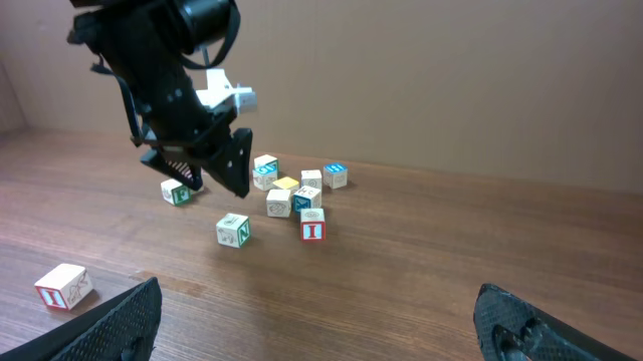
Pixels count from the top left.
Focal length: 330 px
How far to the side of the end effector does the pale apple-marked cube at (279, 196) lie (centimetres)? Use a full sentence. Centering the tool tip on the pale apple-marked cube at (279, 196) calls for a sideways translation of 5.6 centimetres left.
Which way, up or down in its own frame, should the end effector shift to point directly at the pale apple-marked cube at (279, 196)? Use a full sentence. To aim directly at the pale apple-marked cube at (279, 196), the end effector must shift, in its own frame, down.
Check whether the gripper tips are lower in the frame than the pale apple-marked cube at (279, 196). Yes.
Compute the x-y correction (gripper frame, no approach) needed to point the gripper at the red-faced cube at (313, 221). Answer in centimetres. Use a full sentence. To center the red-faced cube at (313, 221) on the tool axis, the gripper moves 0.7 centimetres left and 14.3 centimetres down.
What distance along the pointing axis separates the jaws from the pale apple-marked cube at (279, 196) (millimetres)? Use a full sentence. The fingertips would draw even with the pale apple-marked cube at (279, 196) after a forward move of 335 millimetres.
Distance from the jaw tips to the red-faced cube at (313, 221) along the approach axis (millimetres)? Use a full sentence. Along where the gripper points, the separation between its tips and the red-faced cube at (313, 221) is 273 millimetres.
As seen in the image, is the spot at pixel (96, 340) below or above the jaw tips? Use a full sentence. The spot at pixel (96, 340) appears below the jaw tips in the image.
